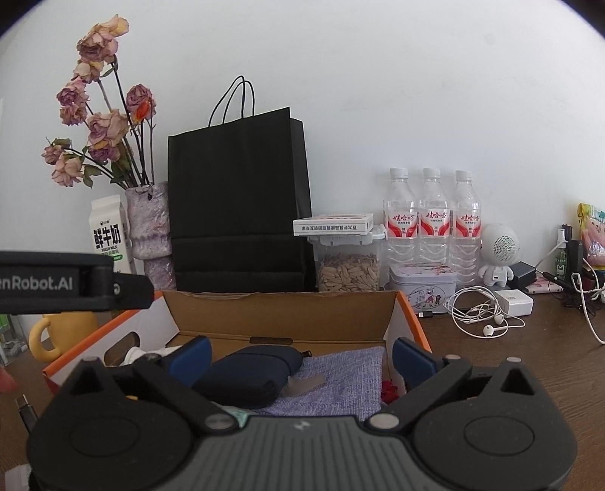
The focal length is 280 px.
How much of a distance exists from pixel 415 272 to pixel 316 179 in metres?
0.254

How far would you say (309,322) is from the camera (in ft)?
1.145

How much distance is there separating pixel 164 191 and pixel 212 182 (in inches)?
4.65

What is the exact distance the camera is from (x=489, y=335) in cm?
31.8

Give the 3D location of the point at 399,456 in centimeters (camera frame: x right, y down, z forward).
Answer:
(1.9, 3.6, 4.4)

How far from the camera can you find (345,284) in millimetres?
439

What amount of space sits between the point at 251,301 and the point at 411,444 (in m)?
0.318

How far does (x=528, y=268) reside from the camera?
1.424 ft

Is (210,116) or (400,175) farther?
(210,116)

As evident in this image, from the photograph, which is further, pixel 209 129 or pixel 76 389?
pixel 209 129

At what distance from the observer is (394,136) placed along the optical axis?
18.29 inches

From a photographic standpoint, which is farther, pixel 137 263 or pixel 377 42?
pixel 137 263

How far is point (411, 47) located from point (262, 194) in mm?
433

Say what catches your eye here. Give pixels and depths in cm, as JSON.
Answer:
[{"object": "lilac cloth", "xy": [340, 374], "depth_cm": 23.8}, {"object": "pouch", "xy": [246, 372], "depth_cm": 20.0}]

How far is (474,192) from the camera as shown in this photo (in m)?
0.428

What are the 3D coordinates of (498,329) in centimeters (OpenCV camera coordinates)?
(27.1, 7.8, 31.7)

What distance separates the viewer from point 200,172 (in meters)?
0.451

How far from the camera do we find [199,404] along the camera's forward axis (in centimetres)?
6.1
